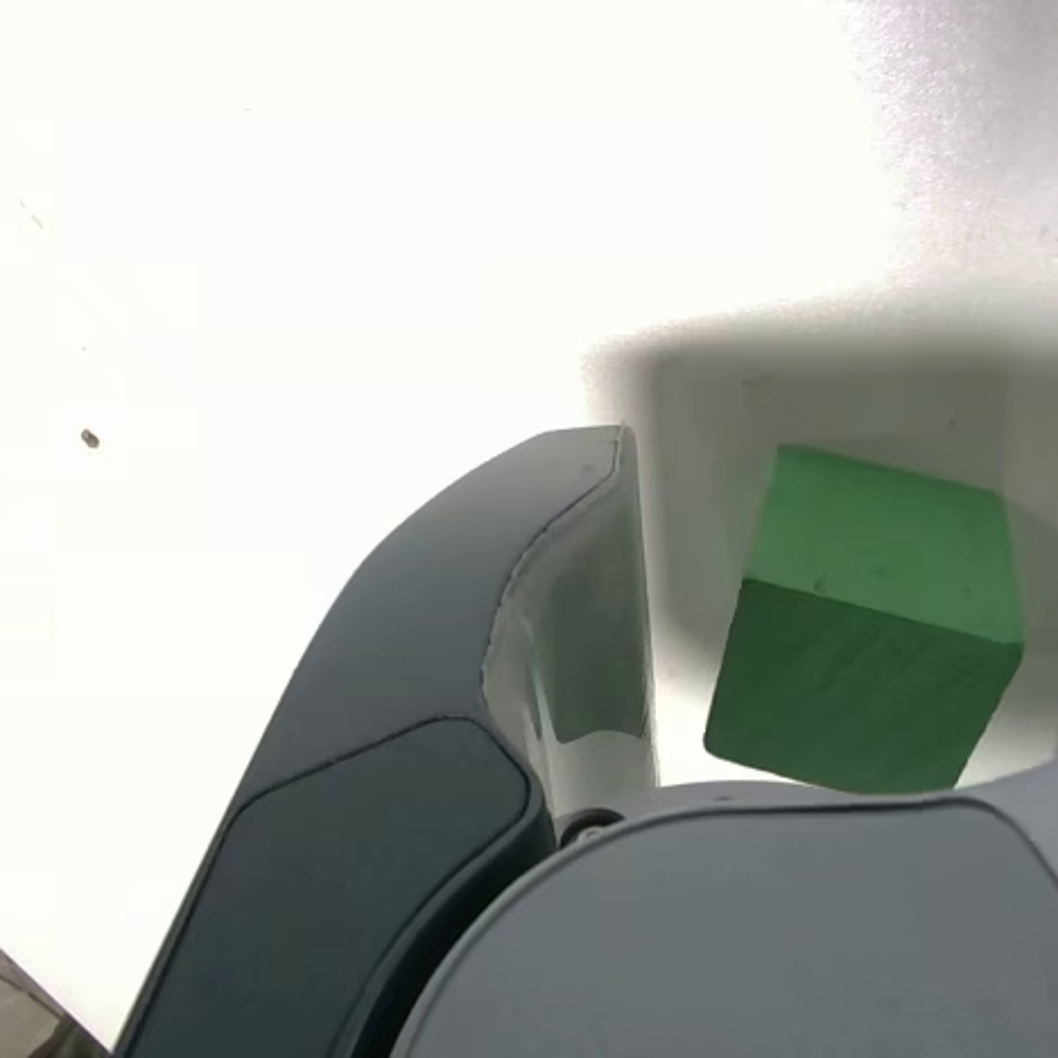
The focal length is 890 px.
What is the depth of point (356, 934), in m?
0.06
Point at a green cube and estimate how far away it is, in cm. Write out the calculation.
Location: (876, 638)
Edges: (741, 597), (1015, 665)
Apparent size = √((1015 − 741)² + (665 − 597)²) = 282 px
Physical size ≈ 3.9 cm
Depth = focal length × physical size / apparent size = 890 × 3.9 / 282 = 12.3 cm
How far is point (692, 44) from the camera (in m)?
0.12
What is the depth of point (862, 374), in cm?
14.5
